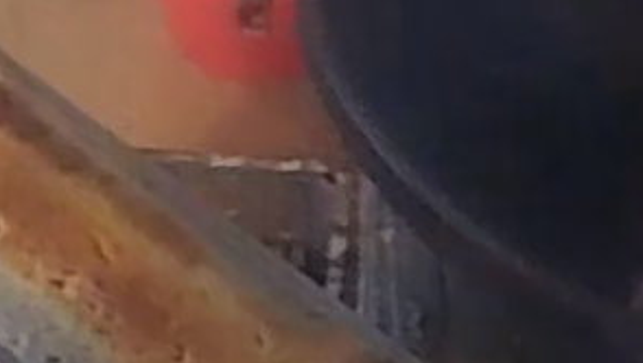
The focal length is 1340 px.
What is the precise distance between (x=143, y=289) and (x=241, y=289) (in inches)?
2.18

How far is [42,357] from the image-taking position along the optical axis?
2.370ft

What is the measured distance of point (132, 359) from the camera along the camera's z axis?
0.72m

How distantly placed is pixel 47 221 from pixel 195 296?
0.336 feet

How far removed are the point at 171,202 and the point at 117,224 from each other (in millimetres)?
34

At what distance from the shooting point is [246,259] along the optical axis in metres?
0.76

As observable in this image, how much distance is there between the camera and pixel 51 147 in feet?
2.62

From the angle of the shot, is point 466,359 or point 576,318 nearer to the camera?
point 576,318

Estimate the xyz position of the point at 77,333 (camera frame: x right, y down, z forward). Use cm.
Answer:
(-13.4, 8.3, 73.2)

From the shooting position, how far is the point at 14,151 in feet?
2.62

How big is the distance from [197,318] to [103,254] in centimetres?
7.1

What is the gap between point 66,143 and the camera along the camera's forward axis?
0.80 metres

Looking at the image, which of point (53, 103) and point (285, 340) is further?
point (53, 103)

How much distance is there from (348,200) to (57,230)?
58.2 cm

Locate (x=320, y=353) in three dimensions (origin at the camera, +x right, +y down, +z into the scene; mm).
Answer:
(-1, 92, 715)

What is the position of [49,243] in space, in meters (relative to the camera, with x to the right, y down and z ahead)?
(-0.157, 0.036, 0.769)

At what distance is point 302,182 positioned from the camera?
52.60 inches

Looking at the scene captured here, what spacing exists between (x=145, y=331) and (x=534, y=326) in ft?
0.75

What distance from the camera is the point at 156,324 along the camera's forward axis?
736 millimetres

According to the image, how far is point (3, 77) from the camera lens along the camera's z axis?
2.767ft
